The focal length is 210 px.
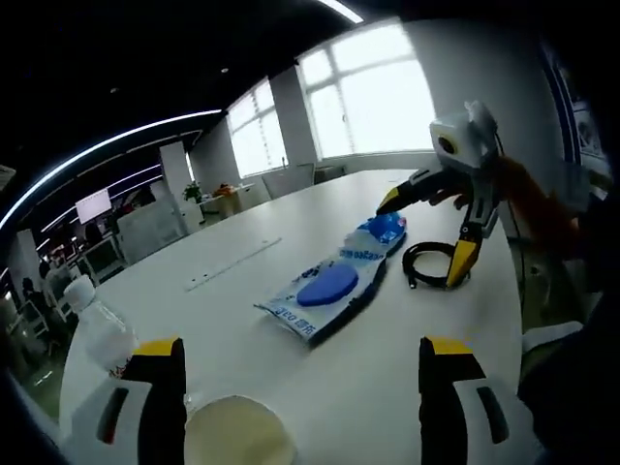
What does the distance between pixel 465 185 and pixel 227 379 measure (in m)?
0.385

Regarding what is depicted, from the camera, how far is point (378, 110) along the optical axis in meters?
1.889

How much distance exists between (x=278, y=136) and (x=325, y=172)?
1476 millimetres

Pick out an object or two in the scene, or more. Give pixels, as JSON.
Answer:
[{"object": "paper cup", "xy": [237, 433]}]

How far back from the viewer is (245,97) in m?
3.258

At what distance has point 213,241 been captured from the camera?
699mm

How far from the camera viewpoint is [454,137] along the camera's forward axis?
151mm

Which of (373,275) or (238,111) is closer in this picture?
(373,275)

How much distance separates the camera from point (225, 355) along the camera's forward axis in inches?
9.05

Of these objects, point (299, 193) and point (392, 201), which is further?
point (299, 193)

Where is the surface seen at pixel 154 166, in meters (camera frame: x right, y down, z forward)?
(-4.288, -2.230, 4.274)

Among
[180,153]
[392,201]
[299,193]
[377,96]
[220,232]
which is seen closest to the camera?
[392,201]

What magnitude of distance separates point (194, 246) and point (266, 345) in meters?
0.613

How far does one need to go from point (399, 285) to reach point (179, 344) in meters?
0.293

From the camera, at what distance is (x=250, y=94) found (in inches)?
123.90

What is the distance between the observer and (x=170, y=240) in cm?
110.7

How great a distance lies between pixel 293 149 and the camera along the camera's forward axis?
3018 millimetres

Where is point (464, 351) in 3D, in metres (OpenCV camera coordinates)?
(0.073, 0.049, 0.065)
